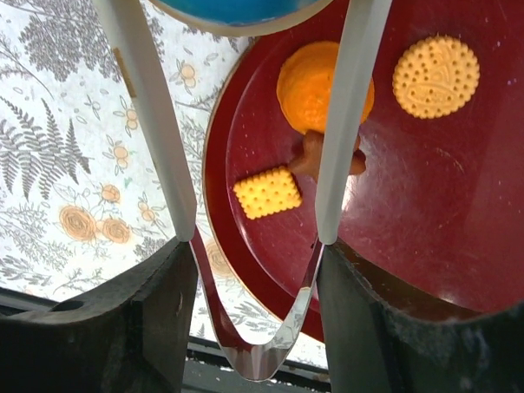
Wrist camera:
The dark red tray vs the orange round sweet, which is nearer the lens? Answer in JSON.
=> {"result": "orange round sweet"}
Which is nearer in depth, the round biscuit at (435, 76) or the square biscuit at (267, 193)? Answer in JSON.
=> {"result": "round biscuit"}
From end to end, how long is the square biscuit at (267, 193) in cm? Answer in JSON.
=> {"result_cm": 4.8}
